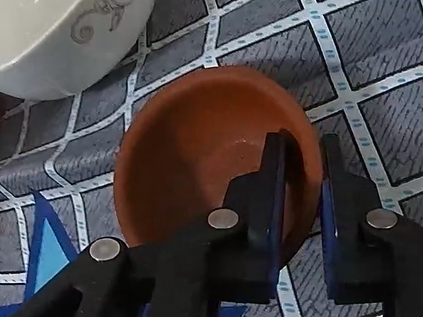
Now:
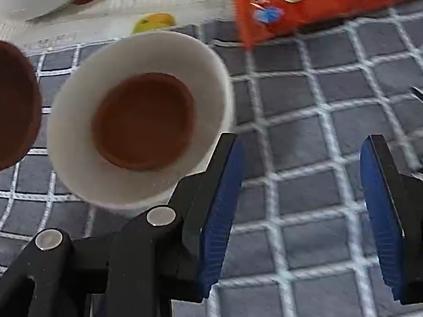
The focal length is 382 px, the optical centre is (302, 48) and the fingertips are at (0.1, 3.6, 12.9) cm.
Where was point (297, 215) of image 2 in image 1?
[240, 39]
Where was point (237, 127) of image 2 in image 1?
out of view
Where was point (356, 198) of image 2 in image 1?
out of view
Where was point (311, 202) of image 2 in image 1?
[260, 21]
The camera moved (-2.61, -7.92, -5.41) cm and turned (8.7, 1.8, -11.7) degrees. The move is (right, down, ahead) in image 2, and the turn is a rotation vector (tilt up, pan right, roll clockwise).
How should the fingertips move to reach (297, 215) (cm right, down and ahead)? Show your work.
In image 1: (240, 39)
Lens distortion: too large to triangulate
Depth ≈ 19.6 cm
Right of the camera ≈ -0.3 cm
Down from the camera ≈ 9.2 cm
Offset = (right, down, depth) - fingertips = (-0.3, 9.2, 19.6) - (0.1, 3.6, 12.9) = (-0.4, 5.6, 6.7) cm
Would closing now pinch that exact spot? no
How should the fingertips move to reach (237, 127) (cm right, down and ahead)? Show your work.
In image 1: out of view, so can't triangulate
Depth ≈ 25.3 cm
Right of the camera ≈ -4.4 cm
Down from the camera ≈ 5.4 cm
Offset = (right, down, depth) - fingertips = (-4.4, 5.4, 25.3) - (0.1, 3.6, 12.9) = (-4.5, 1.8, 12.4) cm
Would closing now pinch that exact spot? no
